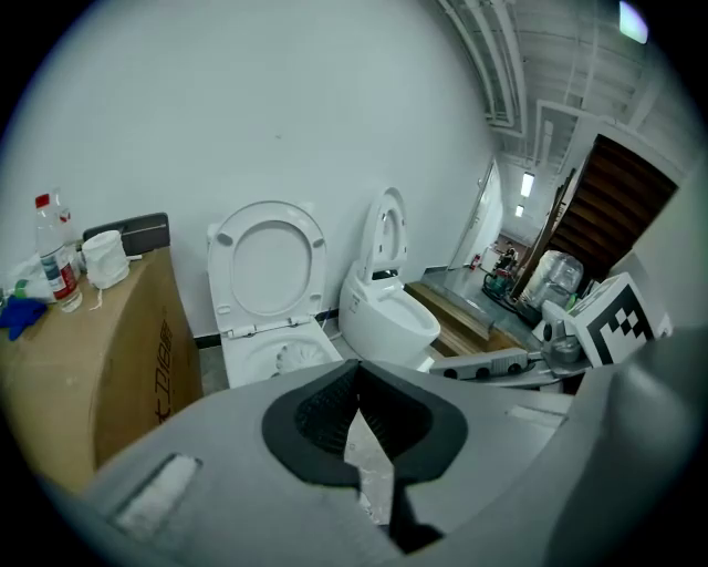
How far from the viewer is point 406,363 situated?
42.19 inches

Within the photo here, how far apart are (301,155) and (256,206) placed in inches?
15.88

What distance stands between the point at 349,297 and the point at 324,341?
1.408ft

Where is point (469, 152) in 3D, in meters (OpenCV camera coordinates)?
(1.281, -1.448, 1.391)

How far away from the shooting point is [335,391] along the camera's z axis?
7.8cm

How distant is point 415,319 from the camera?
3.332 feet

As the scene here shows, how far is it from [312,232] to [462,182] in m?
2.043

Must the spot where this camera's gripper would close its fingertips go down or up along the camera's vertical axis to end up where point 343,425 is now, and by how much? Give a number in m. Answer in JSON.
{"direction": "down", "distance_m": 0.038}

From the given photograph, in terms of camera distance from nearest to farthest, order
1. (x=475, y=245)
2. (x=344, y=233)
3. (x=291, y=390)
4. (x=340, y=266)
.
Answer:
(x=291, y=390) < (x=344, y=233) < (x=340, y=266) < (x=475, y=245)

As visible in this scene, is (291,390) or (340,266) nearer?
(291,390)

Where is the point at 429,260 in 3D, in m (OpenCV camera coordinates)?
(0.925, -0.245, 1.990)

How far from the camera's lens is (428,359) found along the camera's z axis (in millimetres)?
1163

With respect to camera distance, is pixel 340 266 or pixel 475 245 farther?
pixel 475 245

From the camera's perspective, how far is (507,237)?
3818mm

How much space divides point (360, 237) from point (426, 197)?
775 millimetres

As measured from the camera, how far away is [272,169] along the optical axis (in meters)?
0.543

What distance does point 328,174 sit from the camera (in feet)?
2.297

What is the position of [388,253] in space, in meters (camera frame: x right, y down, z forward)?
(0.212, -0.177, 1.063)

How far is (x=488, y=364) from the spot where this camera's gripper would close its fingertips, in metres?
0.111

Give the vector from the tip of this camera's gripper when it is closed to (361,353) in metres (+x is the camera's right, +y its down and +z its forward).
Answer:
(0.024, 0.422, 0.914)

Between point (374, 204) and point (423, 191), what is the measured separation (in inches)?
26.60

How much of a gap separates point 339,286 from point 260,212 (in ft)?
2.671

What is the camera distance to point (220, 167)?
416 mm

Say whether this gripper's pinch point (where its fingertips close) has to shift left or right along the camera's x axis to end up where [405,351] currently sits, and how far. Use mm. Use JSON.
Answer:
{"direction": "right", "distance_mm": 261}

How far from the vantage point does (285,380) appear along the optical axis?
0.077 meters

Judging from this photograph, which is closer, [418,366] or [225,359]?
[225,359]

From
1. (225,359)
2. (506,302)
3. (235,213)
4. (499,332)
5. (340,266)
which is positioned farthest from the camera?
(506,302)
